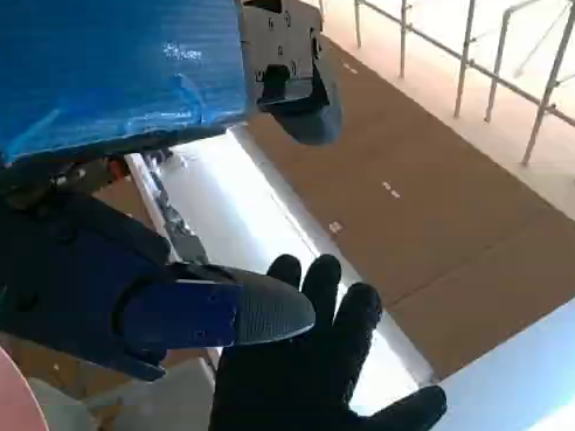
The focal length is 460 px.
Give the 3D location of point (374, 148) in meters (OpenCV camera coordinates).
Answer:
(0.466, -0.361, 2.506)

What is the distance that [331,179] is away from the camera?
7.996ft

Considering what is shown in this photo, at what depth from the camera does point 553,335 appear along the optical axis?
4.495ft

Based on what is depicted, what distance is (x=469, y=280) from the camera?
1.955 m

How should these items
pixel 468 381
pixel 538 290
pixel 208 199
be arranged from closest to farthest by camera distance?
pixel 468 381
pixel 538 290
pixel 208 199

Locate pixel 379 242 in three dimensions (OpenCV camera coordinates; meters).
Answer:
(0.419, 0.122, 2.155)

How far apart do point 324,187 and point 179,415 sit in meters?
1.385

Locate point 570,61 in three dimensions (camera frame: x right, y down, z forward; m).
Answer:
(1.549, -0.847, 2.586)

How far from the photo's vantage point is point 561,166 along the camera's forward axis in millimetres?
2582

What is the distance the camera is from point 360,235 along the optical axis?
2.196 m

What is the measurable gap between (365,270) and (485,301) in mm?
493

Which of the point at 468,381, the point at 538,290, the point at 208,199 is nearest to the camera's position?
the point at 468,381

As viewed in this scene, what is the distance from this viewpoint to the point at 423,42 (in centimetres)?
323.5

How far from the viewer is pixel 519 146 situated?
2732mm

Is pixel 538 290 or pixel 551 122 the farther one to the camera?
pixel 551 122

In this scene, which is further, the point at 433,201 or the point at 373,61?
the point at 373,61

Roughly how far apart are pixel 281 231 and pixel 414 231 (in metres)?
0.682

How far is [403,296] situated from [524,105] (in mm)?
1602

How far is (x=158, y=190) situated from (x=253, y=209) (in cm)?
58.1

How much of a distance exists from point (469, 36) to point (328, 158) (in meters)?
1.282

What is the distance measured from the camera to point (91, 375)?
160.7 centimetres

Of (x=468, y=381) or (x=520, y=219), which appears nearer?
(x=468, y=381)

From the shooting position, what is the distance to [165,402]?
4.564ft
